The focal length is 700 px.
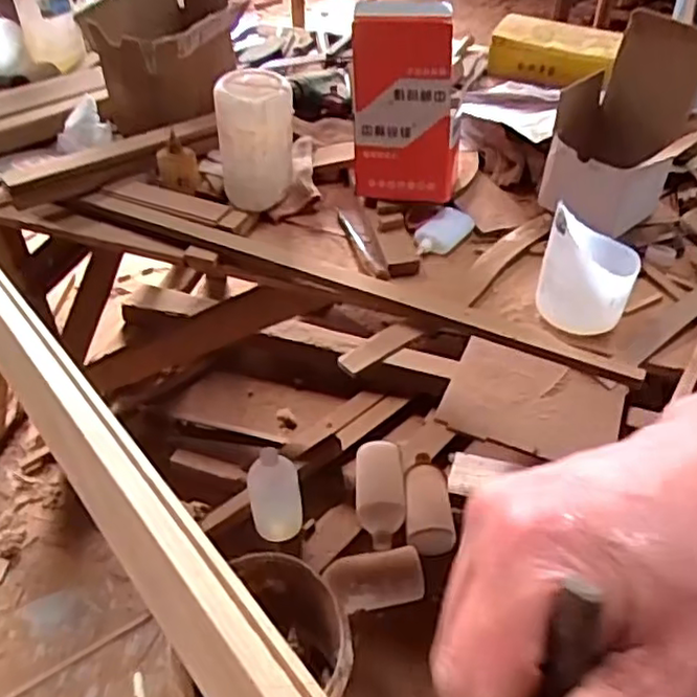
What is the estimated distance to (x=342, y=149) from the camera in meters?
0.973

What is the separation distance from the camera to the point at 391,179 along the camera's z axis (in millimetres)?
872

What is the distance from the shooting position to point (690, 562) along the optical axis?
173mm

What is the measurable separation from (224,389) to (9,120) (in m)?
0.744

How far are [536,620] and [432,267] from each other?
68.1 centimetres

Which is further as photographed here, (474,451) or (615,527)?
(474,451)

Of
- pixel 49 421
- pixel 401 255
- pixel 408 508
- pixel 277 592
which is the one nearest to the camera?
pixel 49 421

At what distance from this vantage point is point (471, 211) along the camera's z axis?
3.054 feet

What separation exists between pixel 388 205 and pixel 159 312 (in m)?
0.772

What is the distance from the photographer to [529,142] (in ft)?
3.044

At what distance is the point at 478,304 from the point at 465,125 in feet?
1.173

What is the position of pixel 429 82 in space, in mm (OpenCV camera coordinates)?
(92, -301, 793)

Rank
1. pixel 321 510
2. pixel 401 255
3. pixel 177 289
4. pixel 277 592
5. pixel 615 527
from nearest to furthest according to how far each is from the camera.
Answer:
pixel 615 527 → pixel 401 255 → pixel 277 592 → pixel 321 510 → pixel 177 289

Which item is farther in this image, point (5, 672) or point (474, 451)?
point (474, 451)

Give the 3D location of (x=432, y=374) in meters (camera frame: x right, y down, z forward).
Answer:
(0.169, 0.052, 1.410)

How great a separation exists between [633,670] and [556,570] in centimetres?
2.9

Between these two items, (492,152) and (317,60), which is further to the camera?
(317,60)

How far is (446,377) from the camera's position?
4.594 feet

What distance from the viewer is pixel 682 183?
3.080 feet

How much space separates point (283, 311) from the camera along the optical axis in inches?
37.91

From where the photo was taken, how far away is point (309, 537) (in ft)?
4.352

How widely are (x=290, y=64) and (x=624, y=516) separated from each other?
113.8cm

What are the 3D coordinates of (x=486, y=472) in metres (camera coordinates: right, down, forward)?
(0.281, 0.253, 1.433)
